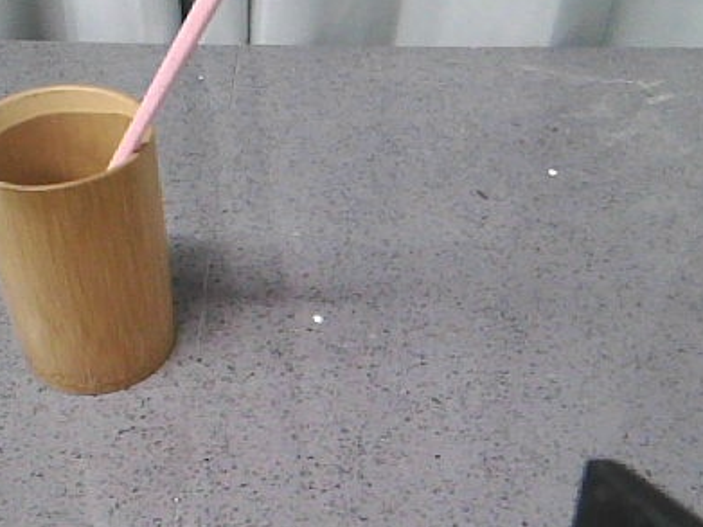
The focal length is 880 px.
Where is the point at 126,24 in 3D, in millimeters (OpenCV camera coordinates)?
(-177, -189, 694)

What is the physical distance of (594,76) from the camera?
68.5cm

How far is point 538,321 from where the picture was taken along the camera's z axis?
48.7cm

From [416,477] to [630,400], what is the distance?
0.390 ft

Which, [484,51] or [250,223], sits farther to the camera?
[484,51]

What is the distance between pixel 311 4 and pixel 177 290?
30.6 centimetres

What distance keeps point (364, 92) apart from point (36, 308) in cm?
34.0

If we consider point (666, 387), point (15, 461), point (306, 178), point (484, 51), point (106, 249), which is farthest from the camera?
point (484, 51)

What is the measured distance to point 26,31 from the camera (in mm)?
713

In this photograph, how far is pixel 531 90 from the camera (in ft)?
2.184

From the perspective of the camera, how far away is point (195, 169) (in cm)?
57.5

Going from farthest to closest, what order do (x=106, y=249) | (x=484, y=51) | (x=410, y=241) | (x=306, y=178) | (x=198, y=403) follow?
(x=484, y=51) > (x=306, y=178) > (x=410, y=241) > (x=198, y=403) > (x=106, y=249)

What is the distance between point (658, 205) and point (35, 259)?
1.254 feet

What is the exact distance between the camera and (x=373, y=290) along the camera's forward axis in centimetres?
49.7

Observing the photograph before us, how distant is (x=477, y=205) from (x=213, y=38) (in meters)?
0.275

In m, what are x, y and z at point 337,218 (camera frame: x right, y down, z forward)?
(-0.009, -0.028, 0.544)

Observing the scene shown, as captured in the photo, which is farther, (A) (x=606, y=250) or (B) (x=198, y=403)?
(A) (x=606, y=250)

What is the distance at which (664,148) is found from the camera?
0.617 metres

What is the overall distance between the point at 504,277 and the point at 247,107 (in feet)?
0.773

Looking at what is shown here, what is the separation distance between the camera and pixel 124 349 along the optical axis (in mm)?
416

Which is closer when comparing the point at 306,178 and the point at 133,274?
the point at 133,274

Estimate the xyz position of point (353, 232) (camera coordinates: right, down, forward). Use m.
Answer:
(0.001, -0.018, 0.535)

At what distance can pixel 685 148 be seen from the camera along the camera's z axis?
61.8 centimetres
